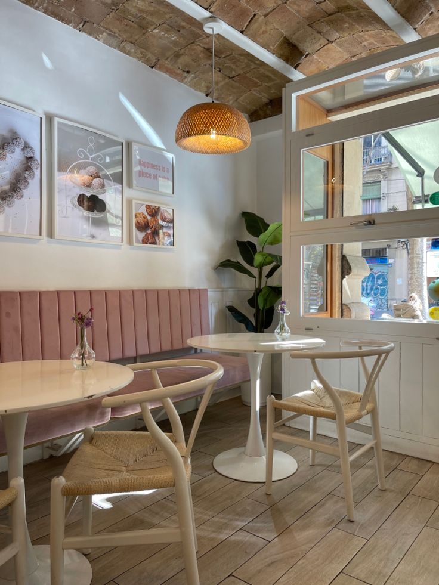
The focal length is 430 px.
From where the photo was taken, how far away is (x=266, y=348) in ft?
7.62

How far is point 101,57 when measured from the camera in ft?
10.9

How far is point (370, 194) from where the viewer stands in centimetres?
311

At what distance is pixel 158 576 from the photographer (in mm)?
1685

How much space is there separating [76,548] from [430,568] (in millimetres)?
1385

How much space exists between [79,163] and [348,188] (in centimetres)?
200

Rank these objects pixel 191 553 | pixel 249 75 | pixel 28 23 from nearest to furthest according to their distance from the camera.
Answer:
pixel 191 553 < pixel 28 23 < pixel 249 75

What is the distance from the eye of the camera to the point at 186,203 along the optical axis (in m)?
4.07

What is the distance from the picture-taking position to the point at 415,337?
9.43ft

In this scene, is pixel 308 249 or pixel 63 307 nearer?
pixel 63 307

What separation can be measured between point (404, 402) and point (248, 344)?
127cm

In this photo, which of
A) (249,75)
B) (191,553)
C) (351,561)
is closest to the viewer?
(191,553)

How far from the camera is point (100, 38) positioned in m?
3.30

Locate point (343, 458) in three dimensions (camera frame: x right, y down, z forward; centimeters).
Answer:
(60, 80, 207)

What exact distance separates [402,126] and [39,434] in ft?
9.58

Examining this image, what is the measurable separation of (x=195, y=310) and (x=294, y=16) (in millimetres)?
2458

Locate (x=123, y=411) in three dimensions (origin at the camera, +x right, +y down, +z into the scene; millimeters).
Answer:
(-572, 705, 2561)

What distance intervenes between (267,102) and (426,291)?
9.03ft

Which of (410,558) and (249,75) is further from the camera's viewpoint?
(249,75)

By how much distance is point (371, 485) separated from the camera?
8.06ft

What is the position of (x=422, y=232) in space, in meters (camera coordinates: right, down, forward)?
(1.34, -0.39, 2.85)

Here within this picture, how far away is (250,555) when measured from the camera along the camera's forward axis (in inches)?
71.5
